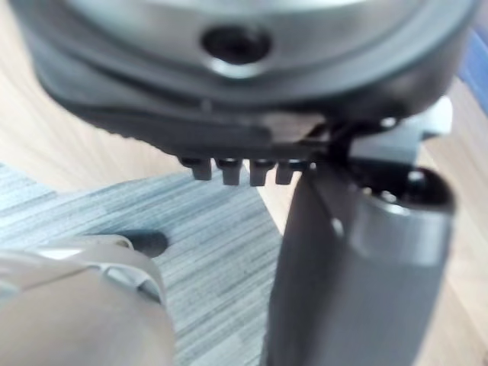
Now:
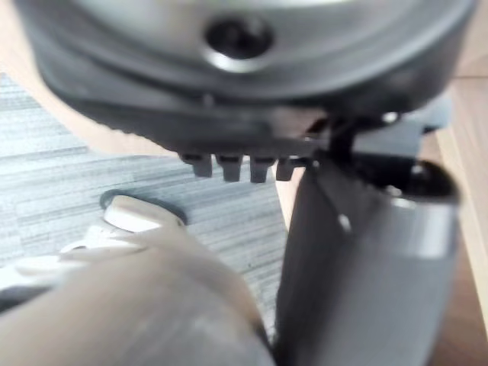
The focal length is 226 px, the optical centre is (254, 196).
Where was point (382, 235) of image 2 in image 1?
moved
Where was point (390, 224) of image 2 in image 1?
moved
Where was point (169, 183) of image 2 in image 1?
[143, 207]
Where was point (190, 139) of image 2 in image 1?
on the gripper
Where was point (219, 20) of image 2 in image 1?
moved
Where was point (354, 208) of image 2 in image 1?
on the gripper
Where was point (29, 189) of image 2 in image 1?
[7, 244]
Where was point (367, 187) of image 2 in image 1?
on the gripper
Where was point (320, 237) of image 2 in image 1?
on the gripper
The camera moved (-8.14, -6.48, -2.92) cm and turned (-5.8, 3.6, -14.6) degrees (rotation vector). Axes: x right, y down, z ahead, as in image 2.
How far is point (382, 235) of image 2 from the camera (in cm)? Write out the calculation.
In image 1: it moved, so can't triangulate
Depth ~ 4.0 cm
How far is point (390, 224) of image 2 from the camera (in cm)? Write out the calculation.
In image 1: it moved, so can't triangulate
Depth ~ 3.9 cm
